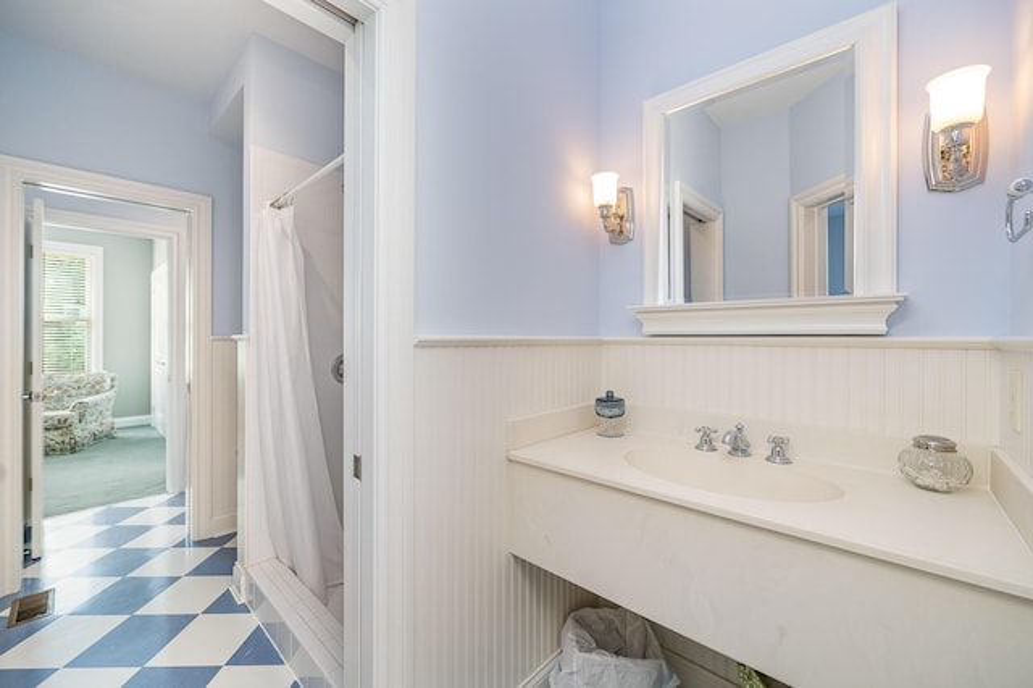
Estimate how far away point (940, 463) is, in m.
0.95
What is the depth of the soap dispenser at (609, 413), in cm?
147.8
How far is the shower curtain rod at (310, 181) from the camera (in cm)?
183.2
